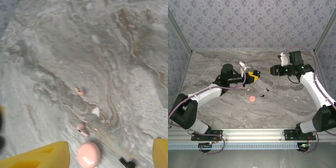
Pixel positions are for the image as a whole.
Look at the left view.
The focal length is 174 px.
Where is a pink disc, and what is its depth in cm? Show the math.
Location: (88, 155)
Edge pixels: (83, 144), (94, 166)
Apparent size = sqrt((94 - 83)^2 + (166 - 144)^2) = 25 px
Real size: about 4.7 cm
Distance = focal length * real size / apparent size = 174 * 4.7 / 25 = 32.7 cm
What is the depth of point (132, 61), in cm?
36.2
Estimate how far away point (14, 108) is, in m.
0.503
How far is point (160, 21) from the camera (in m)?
0.356
